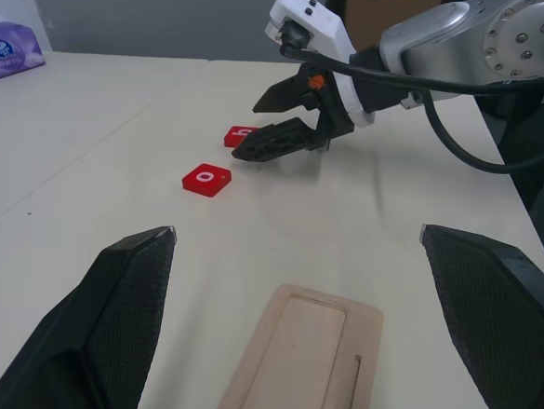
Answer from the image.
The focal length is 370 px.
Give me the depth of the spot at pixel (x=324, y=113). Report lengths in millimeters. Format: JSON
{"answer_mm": 296}
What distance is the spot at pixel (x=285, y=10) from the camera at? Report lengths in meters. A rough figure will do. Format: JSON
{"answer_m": 0.25}
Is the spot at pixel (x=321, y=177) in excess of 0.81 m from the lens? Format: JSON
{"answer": false}
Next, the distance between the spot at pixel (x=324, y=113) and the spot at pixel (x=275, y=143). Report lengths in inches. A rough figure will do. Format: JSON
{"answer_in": 2}
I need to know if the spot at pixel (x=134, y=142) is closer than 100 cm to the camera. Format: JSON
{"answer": true}
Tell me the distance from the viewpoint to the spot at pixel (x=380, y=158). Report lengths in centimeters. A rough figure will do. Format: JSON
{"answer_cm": 35}
